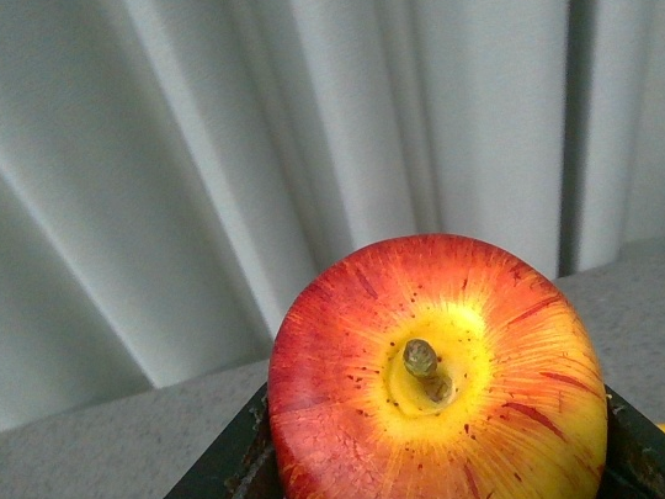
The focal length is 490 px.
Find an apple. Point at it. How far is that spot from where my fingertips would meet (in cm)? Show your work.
Where the fingertips would meet: pixel (421, 388), depth ≈ 10.2 cm
Apple: pixel (440, 412), depth ≈ 7.8 cm
Forward = object depth − fingertip depth = 7.8 − 10.2 = -2.4 cm
Right of the fingertips ≈ 0.1 cm
Down from the fingertips ≈ -0.1 cm
Total distance = √(forward² + right² + down²) = √((-2.4)² + 0.1² + (-0.1)²) = 2.4 cm
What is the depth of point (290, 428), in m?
0.080
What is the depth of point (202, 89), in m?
0.272
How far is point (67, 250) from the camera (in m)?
0.315
